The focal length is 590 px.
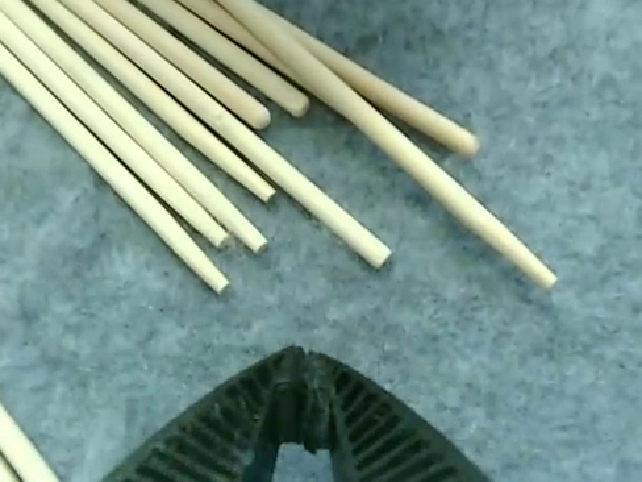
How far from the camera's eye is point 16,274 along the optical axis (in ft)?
0.50

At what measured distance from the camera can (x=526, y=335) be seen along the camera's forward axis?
0.14 metres

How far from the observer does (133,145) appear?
151 mm

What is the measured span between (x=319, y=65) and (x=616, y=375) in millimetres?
100

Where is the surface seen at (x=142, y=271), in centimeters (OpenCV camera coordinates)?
(-4.4, 0.8, 14.8)

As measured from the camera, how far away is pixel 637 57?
0.14 m

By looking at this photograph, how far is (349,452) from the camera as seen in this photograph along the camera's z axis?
9.6 cm

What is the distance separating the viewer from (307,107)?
148mm

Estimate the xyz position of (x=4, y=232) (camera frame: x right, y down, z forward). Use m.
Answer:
(-0.080, -0.002, 0.154)

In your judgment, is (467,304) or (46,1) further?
(46,1)

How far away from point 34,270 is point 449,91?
0.369ft

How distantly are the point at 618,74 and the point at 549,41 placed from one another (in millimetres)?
19

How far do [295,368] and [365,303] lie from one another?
30 millimetres

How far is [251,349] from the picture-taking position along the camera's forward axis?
0.14 metres

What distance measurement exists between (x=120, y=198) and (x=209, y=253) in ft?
0.09

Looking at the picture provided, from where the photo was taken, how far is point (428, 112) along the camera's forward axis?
0.14 metres

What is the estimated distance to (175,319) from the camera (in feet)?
0.48

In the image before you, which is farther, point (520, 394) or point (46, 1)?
point (46, 1)

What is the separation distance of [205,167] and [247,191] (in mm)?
13

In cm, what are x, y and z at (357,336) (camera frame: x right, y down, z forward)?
(0.9, 2.3, 13.9)

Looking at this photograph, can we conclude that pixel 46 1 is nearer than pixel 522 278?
No
